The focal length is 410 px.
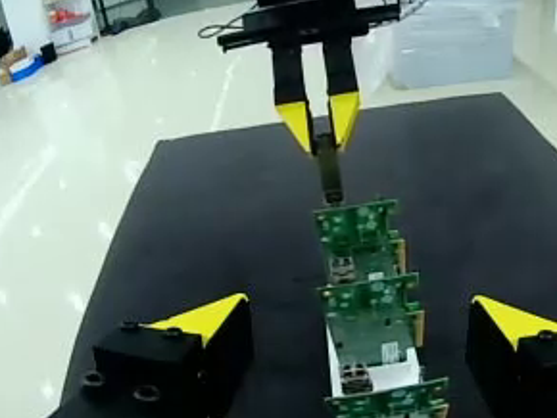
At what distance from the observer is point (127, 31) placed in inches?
218.00

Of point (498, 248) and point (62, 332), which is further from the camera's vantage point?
point (62, 332)

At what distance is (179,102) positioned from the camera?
9.760 feet

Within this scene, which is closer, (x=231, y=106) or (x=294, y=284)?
(x=294, y=284)

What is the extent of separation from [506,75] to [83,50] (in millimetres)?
5633

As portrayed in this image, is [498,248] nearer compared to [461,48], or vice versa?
[498,248]

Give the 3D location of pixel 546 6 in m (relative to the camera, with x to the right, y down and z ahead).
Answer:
(3.215, -2.466, 3.695)

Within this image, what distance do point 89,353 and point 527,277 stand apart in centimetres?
50.3

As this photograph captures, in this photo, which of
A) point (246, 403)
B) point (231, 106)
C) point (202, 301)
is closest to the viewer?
point (246, 403)

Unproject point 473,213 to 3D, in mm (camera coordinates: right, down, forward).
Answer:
(243, 11, 468)

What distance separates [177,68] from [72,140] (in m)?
1.262

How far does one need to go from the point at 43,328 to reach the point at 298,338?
1623 mm

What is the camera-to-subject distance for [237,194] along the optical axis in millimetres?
603

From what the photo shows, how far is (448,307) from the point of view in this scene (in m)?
0.380

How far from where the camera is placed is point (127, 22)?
204.15 inches

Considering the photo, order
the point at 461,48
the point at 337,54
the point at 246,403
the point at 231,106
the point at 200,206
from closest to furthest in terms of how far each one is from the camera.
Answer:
the point at 337,54, the point at 246,403, the point at 200,206, the point at 461,48, the point at 231,106

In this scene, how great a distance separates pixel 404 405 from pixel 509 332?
157 mm

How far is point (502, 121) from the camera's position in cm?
61.4

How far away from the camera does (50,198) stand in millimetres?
2324

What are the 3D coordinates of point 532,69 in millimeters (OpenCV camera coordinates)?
(1872, -1018, 2445)

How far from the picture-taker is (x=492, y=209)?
464 millimetres

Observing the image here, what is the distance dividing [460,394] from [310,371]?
0.140 m

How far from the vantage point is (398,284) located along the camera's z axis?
0.819 feet
